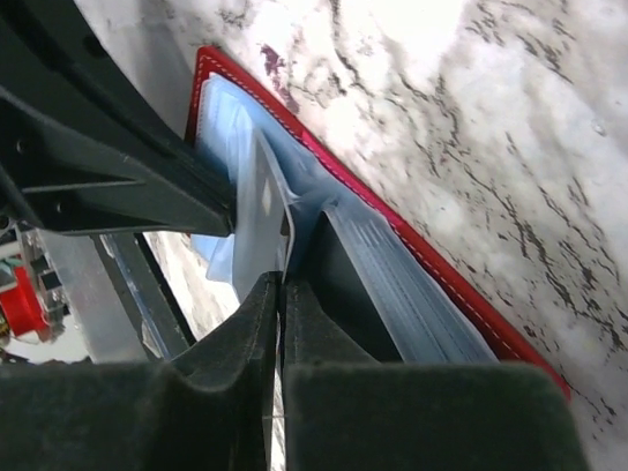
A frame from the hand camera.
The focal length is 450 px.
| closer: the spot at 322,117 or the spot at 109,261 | The spot at 322,117 |
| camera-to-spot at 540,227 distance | 97 millimetres |
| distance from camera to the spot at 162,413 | 36 millimetres |
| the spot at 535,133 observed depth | 91 millimetres |
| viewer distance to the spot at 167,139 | 167 millimetres |
